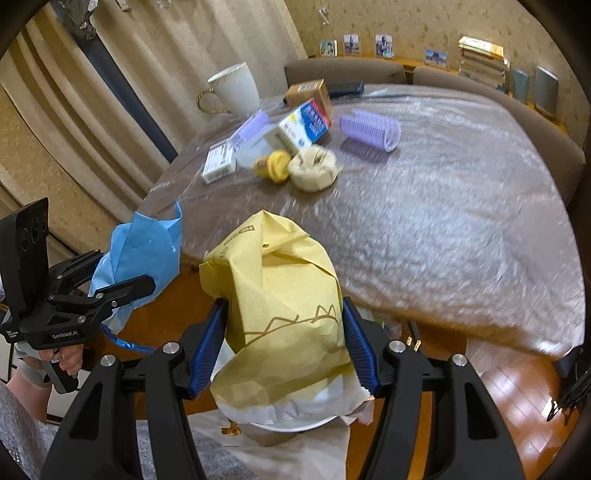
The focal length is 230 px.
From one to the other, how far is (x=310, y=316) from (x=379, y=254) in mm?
118

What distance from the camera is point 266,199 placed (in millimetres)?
273

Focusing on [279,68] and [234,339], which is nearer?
[234,339]

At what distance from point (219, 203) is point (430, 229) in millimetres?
260

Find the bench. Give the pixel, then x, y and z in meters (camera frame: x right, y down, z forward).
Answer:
(443, 222), at (0.151, -0.026, 0.177)

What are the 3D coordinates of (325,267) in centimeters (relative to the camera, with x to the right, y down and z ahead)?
(2.1, 1.0, 11.6)

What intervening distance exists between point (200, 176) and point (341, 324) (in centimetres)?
35.8

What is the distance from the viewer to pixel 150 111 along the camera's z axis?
3.292 ft

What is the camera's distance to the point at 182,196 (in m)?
0.35

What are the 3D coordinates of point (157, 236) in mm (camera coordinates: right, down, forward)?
(-105, -10, 167)

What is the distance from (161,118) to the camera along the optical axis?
1070mm

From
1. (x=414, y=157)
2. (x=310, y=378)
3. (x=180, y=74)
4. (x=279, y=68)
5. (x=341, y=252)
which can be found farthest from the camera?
(x=279, y=68)

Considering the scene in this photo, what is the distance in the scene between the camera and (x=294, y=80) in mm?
1348

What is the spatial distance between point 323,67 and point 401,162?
4.459 ft

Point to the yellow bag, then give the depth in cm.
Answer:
[281, 314], 9.3 cm

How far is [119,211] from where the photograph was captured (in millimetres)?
1190

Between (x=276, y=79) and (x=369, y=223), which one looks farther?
(x=276, y=79)

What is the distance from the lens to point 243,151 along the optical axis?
0.31 meters

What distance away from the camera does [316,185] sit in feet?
0.78
